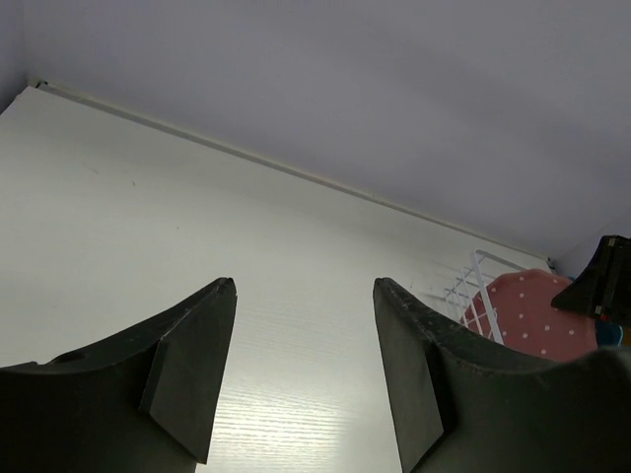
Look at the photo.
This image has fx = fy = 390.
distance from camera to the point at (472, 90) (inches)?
25.7
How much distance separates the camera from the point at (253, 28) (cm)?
56.8
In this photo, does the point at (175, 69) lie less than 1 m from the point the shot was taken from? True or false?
True.
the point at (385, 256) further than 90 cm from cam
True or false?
False.
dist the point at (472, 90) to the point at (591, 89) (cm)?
20.6
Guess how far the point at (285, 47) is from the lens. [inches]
23.3
